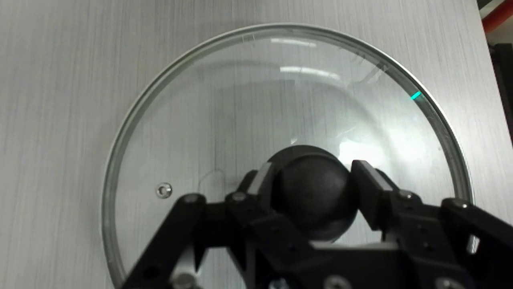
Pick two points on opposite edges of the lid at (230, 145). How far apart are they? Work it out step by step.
Actual size ~ 24.2 cm
Edge pixels: (106, 175), (430, 97)
Apparent size = sqrt((430 - 106)**2 + (175 - 97)**2) = 333 px
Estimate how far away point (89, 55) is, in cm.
25.3
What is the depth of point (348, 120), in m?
0.25
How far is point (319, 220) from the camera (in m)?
0.15
